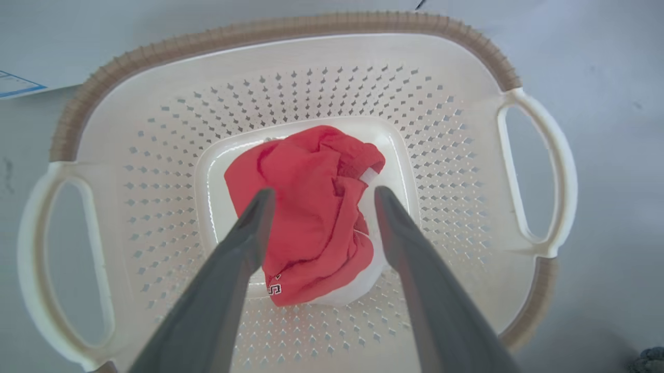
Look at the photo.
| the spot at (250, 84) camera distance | 20 cm. |
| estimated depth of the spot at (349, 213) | 21 cm. |
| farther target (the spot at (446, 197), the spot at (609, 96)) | The spot at (609, 96). |
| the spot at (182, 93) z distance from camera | 19 cm. |
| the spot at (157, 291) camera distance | 19 cm. |
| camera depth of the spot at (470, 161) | 23 cm. |
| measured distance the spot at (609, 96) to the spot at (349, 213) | 45 cm. |
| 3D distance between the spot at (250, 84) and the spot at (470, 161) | 20 cm. |
